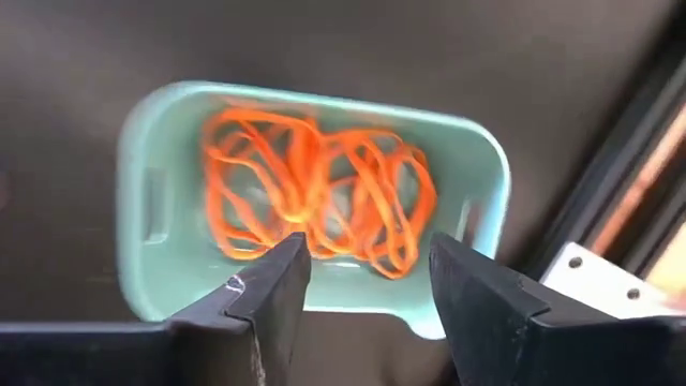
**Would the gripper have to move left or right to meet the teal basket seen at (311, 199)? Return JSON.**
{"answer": "left"}

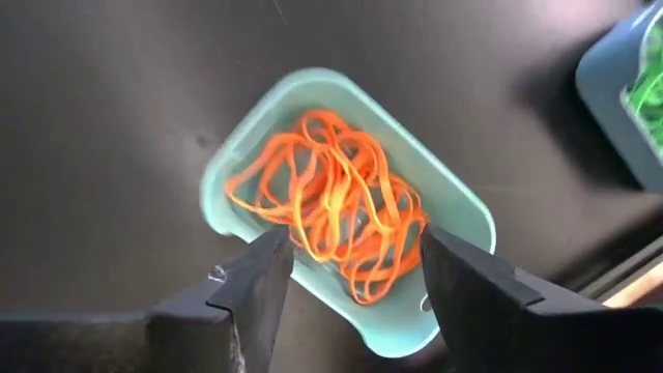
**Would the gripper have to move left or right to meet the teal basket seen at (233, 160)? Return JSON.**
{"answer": "left"}

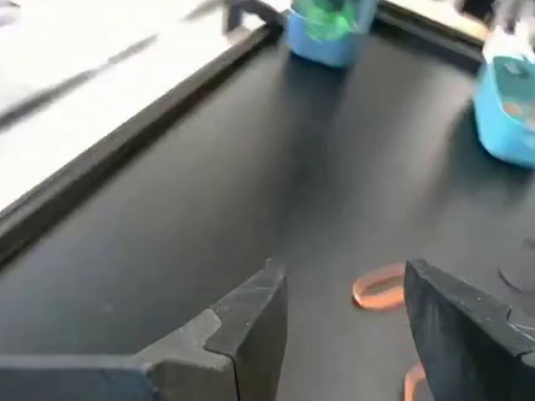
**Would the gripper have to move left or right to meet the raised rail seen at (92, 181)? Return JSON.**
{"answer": "left"}

